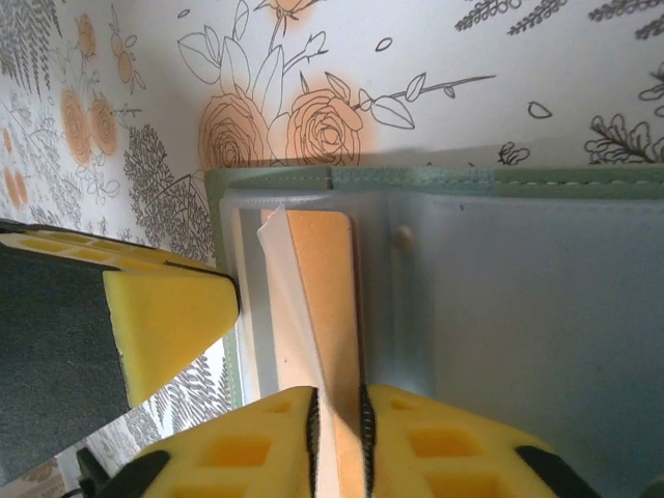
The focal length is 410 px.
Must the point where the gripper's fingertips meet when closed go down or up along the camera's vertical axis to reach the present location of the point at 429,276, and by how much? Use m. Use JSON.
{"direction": "up", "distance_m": 0.030}

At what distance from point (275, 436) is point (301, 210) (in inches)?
1.90

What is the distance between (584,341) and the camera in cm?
6.2

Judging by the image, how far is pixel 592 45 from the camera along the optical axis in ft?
0.21

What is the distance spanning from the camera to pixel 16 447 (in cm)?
9.4

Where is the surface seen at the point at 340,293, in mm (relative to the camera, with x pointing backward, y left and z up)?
(-88, -1, -10)

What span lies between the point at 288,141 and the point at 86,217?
19.5 centimetres

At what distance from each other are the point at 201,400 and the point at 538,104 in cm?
19.2

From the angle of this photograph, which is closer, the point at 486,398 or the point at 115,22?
the point at 486,398

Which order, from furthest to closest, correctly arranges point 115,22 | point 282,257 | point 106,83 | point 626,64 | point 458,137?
point 106,83, point 115,22, point 282,257, point 458,137, point 626,64

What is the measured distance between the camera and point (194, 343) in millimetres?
114

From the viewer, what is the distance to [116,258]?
113 millimetres

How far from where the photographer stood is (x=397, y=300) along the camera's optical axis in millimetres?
87

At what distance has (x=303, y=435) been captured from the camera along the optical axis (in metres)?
0.07

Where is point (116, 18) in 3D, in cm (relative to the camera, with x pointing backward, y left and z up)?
(-16.2, 8.8, 9.3)

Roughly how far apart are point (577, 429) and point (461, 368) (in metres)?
0.02

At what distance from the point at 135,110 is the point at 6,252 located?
0.10 m

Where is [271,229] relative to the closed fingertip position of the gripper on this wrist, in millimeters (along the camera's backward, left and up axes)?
(-12, 18, 41)

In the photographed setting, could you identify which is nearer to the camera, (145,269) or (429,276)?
(429,276)

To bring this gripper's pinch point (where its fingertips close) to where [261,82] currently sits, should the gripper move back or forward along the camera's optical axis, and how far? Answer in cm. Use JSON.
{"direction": "forward", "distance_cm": 2.2}

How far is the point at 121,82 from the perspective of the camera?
0.568ft

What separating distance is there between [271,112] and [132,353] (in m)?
0.07

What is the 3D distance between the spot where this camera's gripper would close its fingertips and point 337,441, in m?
0.01

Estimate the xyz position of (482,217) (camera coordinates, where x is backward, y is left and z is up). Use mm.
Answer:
(-69, -25, 5)

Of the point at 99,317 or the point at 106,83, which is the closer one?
the point at 99,317

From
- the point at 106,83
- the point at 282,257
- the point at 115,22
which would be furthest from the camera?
the point at 106,83

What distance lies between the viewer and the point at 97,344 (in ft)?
0.32
